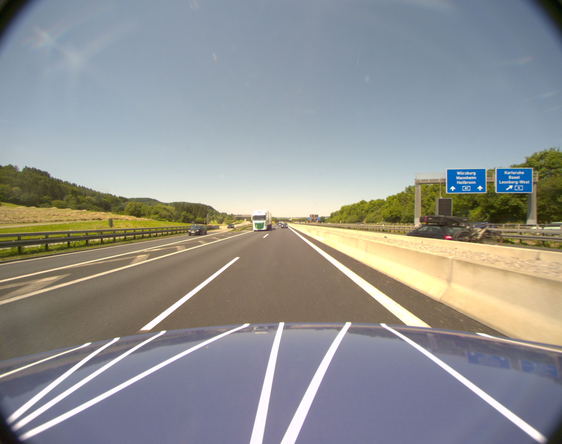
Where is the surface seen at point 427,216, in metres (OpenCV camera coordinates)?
(40.97, -2.28, 55.61)

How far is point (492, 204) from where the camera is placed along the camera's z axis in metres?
36.6

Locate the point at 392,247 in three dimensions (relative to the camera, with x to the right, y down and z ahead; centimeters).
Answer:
(423, 89, 756)

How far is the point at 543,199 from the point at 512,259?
41.9 metres

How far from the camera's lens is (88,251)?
44.8 feet

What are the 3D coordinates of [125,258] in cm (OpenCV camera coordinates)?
(-815, 180, 1025)

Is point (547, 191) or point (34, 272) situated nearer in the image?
point (34, 272)

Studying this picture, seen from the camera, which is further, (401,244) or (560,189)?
(560,189)

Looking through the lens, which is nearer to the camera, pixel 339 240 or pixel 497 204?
pixel 339 240

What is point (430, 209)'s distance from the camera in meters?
51.5

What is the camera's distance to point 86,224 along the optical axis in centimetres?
3699

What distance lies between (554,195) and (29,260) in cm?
5791

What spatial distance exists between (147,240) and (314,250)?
18294 mm

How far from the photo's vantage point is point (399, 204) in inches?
2743

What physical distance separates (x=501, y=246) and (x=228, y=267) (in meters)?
10.2

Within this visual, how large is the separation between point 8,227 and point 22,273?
3598 centimetres

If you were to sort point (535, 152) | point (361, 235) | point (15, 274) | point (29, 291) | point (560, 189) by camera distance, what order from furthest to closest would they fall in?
point (535, 152)
point (560, 189)
point (361, 235)
point (15, 274)
point (29, 291)

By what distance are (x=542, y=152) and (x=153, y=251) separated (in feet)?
194

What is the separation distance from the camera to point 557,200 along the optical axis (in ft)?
90.9

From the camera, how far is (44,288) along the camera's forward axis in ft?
18.2

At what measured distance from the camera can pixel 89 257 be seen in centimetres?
1102

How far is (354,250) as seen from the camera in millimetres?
8260

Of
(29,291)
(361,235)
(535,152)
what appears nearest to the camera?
(29,291)
